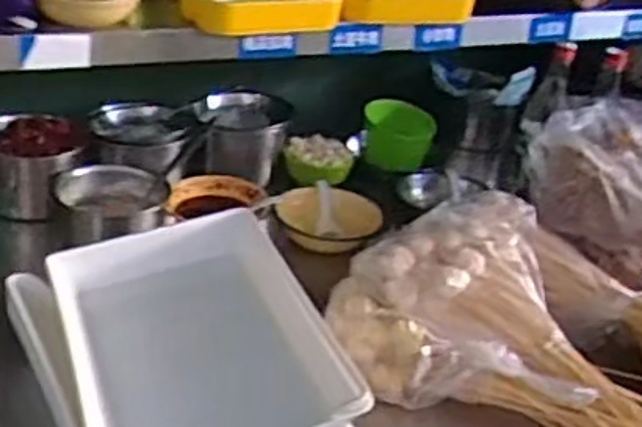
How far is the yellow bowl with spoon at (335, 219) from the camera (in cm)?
124.8
